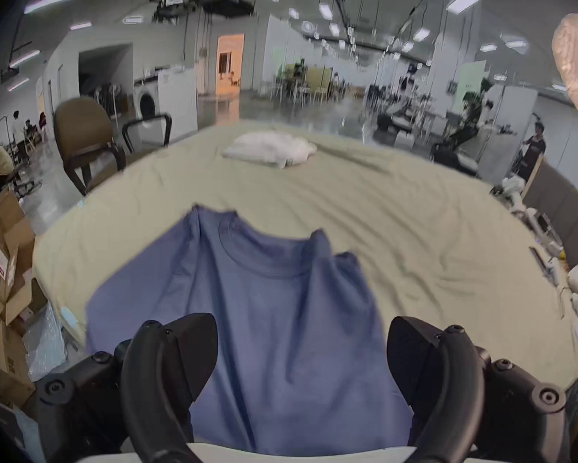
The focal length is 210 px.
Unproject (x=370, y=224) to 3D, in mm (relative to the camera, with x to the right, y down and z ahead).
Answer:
(168, -14, 401)

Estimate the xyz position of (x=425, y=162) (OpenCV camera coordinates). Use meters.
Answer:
(0.663, -0.338, 0.822)

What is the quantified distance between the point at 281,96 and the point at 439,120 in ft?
13.884

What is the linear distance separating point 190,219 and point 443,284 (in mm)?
480

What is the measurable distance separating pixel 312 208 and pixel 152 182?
0.435m

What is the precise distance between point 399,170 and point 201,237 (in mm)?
693

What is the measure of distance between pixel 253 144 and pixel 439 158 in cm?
262.6

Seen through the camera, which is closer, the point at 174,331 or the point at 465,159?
the point at 174,331

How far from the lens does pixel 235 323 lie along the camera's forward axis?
0.233 m

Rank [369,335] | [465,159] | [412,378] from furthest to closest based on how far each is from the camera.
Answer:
[465,159] → [369,335] → [412,378]

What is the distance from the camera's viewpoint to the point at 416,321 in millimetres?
80

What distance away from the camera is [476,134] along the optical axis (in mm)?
1712

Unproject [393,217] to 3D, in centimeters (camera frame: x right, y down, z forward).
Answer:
(23.7, -3.1, 42.7)

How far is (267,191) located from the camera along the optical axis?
0.465 metres

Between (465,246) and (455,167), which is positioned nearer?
(465,246)

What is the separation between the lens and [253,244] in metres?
0.338

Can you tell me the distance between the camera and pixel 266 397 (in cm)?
17.0

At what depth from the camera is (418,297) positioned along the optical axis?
0.890 feet

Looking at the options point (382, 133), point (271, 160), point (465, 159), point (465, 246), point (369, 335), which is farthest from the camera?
point (382, 133)

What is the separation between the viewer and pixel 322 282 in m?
0.285

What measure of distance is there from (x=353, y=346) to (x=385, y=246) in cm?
20.5

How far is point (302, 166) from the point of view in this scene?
0.587 m

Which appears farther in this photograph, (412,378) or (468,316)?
(468,316)
